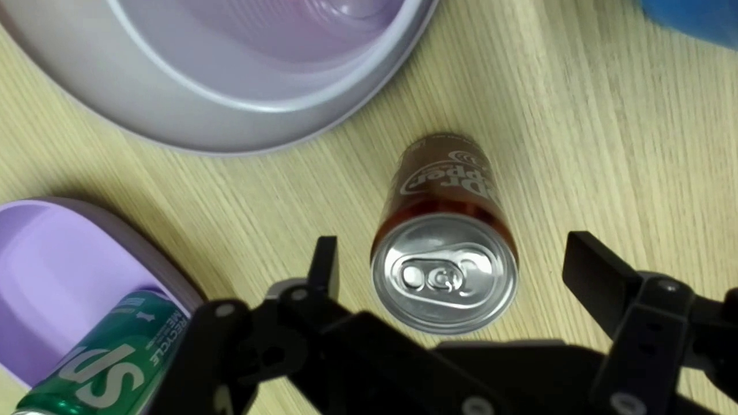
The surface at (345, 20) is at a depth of 21.8 cm.
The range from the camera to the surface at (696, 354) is 11.5 cm.
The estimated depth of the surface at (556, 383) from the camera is 8.6 cm.
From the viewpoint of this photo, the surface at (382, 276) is 15.6 cm away.
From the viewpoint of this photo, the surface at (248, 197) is 27.6 cm away.
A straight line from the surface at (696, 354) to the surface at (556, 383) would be 5.8 cm long.
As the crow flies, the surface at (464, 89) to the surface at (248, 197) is 15.0 cm.
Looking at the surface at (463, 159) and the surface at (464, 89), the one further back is the surface at (464, 89).
